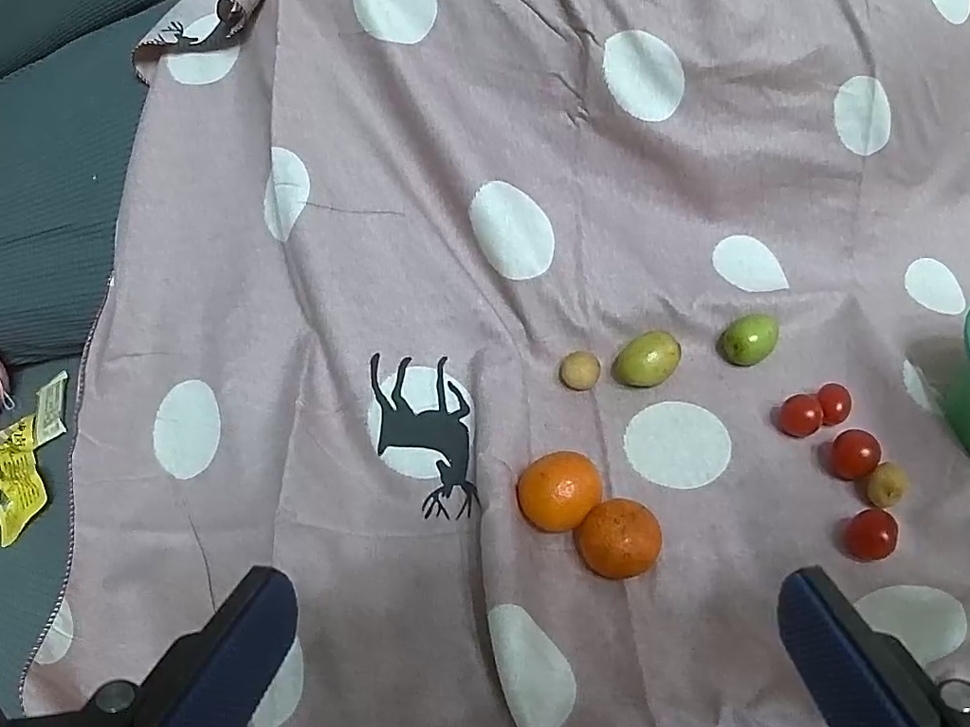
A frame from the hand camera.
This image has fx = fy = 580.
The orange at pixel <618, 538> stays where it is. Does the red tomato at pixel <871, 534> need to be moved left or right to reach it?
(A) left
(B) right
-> (A) left
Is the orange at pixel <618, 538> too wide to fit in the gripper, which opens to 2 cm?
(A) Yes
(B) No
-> (A) Yes
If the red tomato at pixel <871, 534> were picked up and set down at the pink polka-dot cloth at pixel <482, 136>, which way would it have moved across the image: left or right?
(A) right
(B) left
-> (B) left
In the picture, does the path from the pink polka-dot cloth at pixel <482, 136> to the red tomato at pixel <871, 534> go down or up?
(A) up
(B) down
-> (B) down
